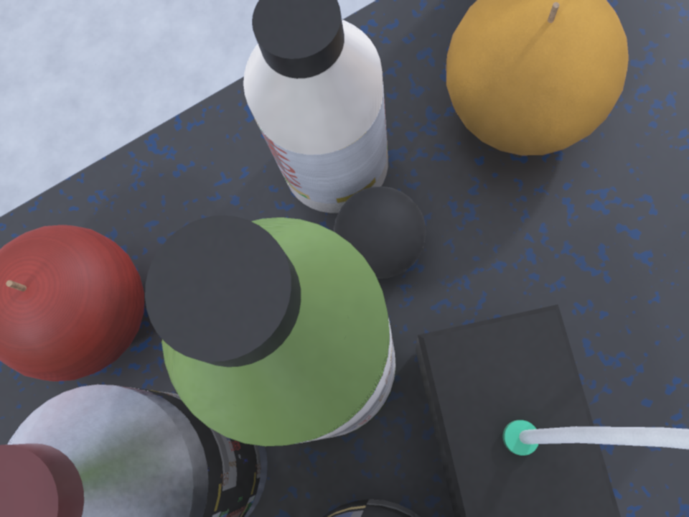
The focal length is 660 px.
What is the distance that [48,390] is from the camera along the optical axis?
0.33 metres

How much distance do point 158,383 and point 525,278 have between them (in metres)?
0.18

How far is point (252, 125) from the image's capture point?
351mm

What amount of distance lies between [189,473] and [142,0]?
4.159 feet

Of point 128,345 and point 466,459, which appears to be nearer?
point 466,459

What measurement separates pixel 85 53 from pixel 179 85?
0.20 m

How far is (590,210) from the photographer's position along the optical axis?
323 mm

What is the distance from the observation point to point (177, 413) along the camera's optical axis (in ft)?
0.71

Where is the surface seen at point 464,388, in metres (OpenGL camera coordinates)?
(0.045, -0.049, -0.250)

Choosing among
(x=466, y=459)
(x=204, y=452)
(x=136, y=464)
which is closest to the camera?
(x=136, y=464)

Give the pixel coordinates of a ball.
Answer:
[383, 229]

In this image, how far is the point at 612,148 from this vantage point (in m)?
0.33

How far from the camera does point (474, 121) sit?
29.7 centimetres

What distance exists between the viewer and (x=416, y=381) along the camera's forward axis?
1.020 ft

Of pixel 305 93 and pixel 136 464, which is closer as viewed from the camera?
pixel 136 464

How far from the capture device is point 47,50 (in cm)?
127.4

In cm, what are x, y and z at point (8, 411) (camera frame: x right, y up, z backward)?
(-16.5, -7.5, -32.5)

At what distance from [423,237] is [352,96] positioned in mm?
82
